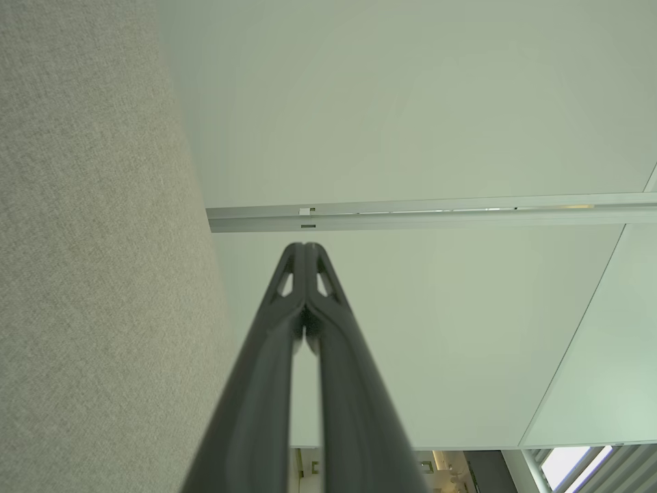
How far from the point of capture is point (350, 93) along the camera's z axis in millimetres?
623

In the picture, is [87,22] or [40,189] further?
[87,22]

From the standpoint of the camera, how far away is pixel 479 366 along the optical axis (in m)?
1.074

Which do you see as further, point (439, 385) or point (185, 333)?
point (439, 385)

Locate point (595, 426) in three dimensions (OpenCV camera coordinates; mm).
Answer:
(960, 646, 1267)

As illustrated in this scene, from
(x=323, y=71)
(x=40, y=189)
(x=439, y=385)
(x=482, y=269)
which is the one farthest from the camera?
(x=439, y=385)

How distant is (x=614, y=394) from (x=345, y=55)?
4.481 feet

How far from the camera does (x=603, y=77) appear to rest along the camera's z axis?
629 millimetres

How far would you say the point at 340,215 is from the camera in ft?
2.552

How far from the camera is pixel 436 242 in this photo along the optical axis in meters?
0.825

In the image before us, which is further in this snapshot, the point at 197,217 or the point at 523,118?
the point at 523,118

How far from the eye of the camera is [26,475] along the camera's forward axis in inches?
5.65

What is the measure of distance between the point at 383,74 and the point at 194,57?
0.348 m

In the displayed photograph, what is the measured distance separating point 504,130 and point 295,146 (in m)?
0.414

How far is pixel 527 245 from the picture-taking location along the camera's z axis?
838 millimetres

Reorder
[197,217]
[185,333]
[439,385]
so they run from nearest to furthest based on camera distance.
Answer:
[185,333] → [197,217] → [439,385]

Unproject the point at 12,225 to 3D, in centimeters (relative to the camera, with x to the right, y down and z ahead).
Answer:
(-14.8, -0.9, 13.7)

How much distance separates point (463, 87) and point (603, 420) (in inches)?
51.95

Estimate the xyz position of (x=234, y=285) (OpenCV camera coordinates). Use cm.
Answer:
(-25.2, 10.4, 88.4)

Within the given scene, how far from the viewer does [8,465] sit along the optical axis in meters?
0.134

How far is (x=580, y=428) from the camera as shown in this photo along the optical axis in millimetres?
1272

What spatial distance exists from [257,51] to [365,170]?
1.029 ft

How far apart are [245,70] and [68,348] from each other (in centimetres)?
56.6
